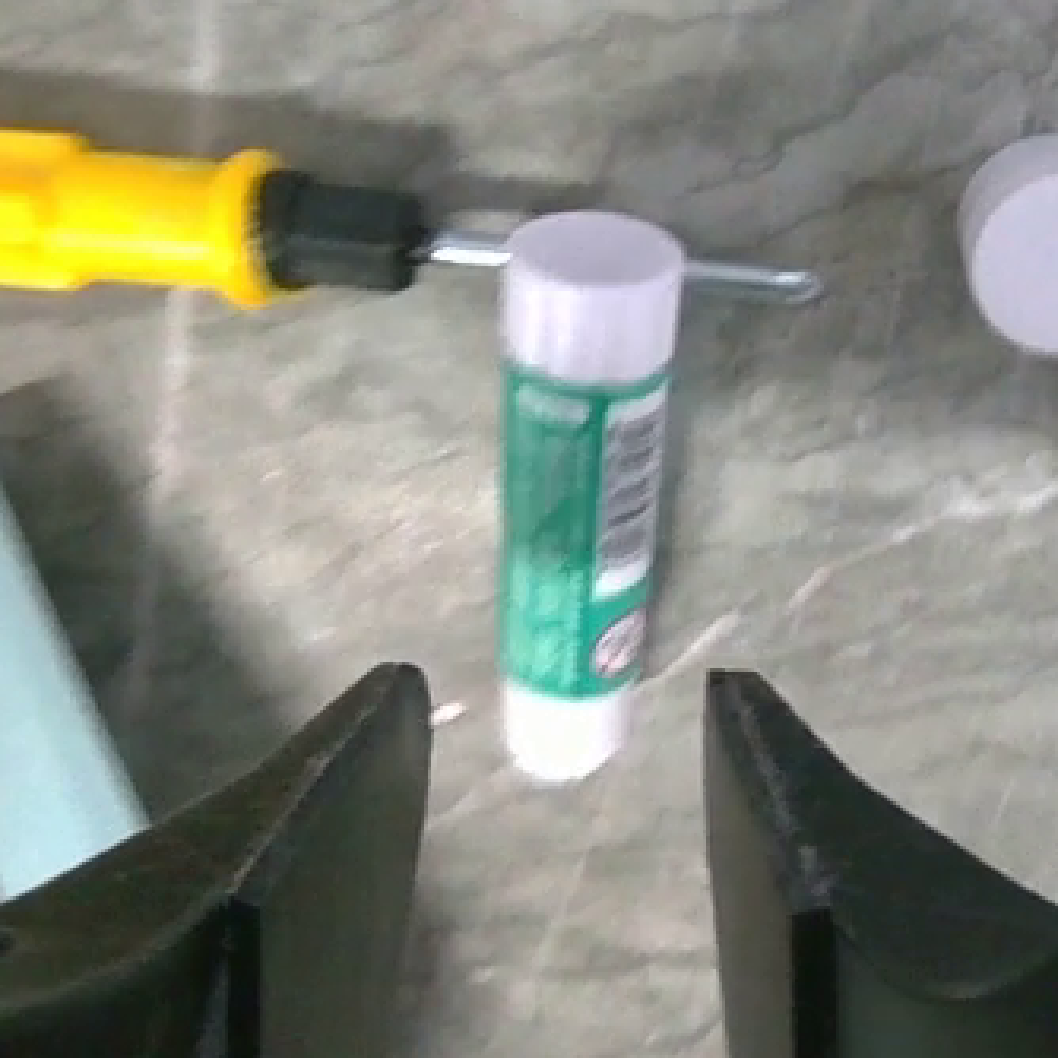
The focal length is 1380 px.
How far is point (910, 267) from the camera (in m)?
0.169
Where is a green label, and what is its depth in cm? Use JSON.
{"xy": [581, 429], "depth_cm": 16.0}
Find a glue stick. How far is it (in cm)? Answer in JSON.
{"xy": [590, 280], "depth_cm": 15.1}
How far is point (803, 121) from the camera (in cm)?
16.3
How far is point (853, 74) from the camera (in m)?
0.160
